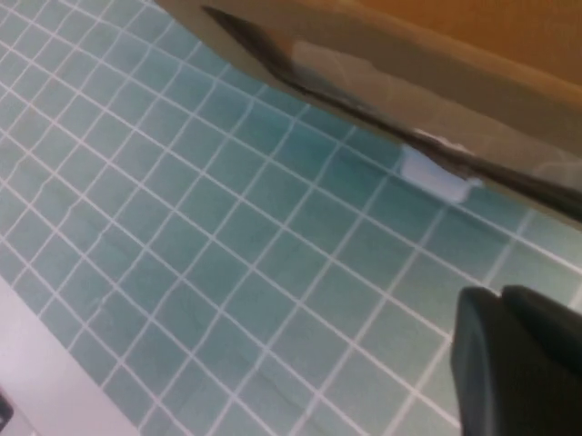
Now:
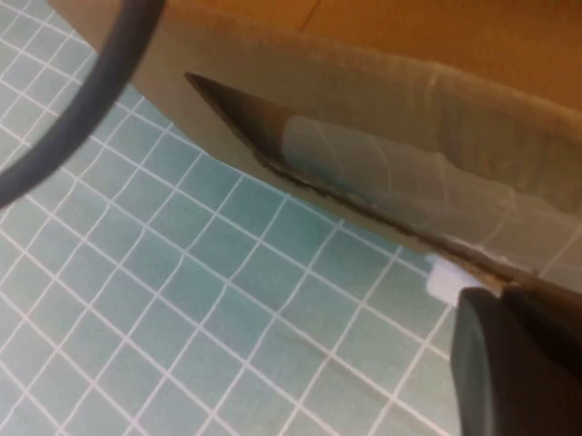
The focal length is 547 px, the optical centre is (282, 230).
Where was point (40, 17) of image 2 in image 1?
out of view
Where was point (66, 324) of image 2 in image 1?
[146, 169]
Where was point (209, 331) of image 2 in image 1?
[277, 167]
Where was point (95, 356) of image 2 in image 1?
[173, 193]
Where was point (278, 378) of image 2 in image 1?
[341, 200]
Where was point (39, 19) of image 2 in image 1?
out of view
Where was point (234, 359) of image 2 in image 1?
[300, 188]
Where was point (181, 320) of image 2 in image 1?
[251, 160]
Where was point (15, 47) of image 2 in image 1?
out of view
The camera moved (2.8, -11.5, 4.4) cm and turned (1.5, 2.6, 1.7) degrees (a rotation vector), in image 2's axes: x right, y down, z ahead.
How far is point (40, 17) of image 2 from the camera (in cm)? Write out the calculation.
In image 1: out of view, so can't triangulate
Depth by eye ≈ 62.9 cm
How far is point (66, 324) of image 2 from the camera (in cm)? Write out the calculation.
In image 1: (146, 169)
Lens distortion: small
Without the rotation = (146, 169) rotated by (-1.5, -2.6, -1.7) degrees = (118, 187)
Disparity in y = 187 − 324 = -137 px
Pixels from centre = 187 − 230 = -43 px
Depth = (focal length × move down − pixels from centre × move ahead) / disparity = (547 × (-11.5) − (-43) × 4.4) / (-137) = (-6290.5 − (-189.2)) / (-137) = -6101.3 / (-137) = 44.5 cm
